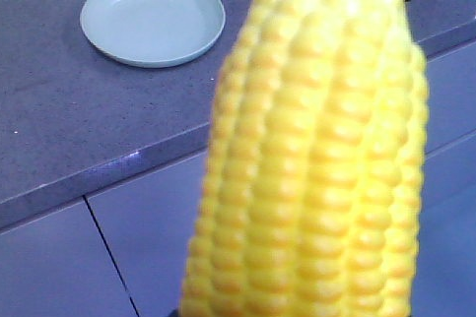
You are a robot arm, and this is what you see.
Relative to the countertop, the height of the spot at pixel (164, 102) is 0.0 in.
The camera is 18.2 in above the countertop.
